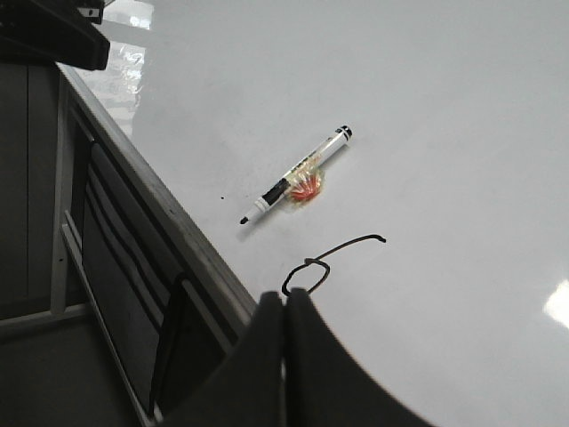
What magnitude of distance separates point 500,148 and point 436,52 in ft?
0.487

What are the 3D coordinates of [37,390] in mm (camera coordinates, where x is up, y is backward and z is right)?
(-505, -1187, -678)

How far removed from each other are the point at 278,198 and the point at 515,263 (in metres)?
0.211

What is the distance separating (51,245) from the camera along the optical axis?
47.28 inches

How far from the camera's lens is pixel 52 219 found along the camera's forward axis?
115.8 centimetres

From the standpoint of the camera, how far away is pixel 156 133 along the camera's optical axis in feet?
1.899

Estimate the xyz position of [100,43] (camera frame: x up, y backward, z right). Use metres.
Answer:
(0.112, -0.306, -0.131)

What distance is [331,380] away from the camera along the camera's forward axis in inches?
2.84

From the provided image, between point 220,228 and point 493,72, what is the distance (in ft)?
1.014

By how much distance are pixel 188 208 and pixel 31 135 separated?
73.9 centimetres

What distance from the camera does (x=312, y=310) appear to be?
3.83 inches

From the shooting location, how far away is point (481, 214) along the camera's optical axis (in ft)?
1.157

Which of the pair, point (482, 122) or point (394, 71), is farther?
point (394, 71)

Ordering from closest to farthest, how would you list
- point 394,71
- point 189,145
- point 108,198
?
point 394,71 → point 189,145 → point 108,198

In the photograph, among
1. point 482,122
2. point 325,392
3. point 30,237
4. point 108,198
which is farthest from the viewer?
point 30,237

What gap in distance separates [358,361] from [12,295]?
1.240 m

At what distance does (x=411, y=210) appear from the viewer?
1.242 feet

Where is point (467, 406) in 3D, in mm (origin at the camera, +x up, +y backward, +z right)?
(-131, -285, 116)

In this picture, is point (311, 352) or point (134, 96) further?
point (134, 96)

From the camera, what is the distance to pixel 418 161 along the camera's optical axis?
0.404 m

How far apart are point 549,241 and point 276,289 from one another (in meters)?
0.217

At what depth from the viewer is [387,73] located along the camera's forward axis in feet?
1.580
